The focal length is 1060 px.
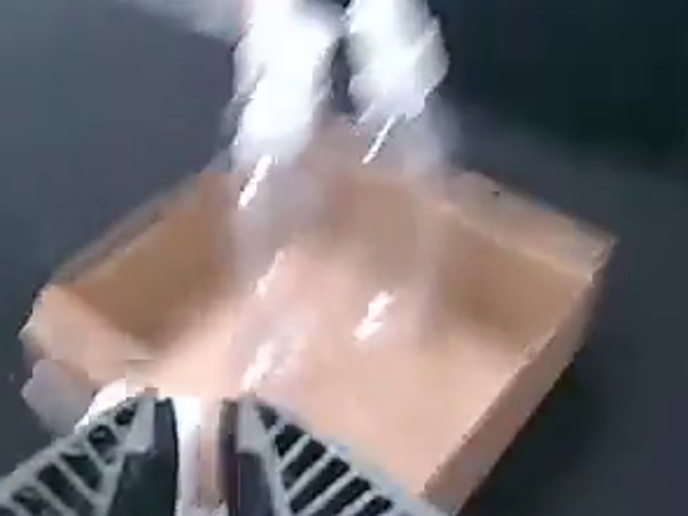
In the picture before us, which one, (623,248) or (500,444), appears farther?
(623,248)

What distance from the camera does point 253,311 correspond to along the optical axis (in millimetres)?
402

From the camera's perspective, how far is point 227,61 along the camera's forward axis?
535mm

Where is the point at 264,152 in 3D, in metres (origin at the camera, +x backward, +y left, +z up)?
(-0.340, 0.026, 0.034)

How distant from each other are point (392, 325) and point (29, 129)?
0.698ft

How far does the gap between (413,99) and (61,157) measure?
0.20 metres

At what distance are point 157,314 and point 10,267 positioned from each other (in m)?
0.08

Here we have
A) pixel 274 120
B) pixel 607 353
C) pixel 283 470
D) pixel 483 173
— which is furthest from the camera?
pixel 483 173

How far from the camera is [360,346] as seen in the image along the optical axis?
391 mm

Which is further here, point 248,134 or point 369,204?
point 369,204

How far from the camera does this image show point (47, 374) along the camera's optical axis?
379 mm

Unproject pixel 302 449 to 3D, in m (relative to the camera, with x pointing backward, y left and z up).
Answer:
(-0.117, 0.005, -0.021)

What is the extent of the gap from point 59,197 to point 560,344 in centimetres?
22.8

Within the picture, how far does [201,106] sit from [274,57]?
17.5cm

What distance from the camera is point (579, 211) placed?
454 millimetres

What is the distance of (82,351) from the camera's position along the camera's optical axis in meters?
0.35

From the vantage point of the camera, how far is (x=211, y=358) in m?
0.39

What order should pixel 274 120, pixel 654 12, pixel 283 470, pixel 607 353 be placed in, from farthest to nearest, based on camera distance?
pixel 654 12
pixel 607 353
pixel 274 120
pixel 283 470

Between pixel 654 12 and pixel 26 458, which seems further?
pixel 654 12

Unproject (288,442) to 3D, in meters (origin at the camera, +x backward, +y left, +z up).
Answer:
(-0.122, 0.006, -0.021)

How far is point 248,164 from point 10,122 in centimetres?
20.4

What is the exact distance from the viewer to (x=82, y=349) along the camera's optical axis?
34.7 cm

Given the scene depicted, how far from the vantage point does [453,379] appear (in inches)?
15.07
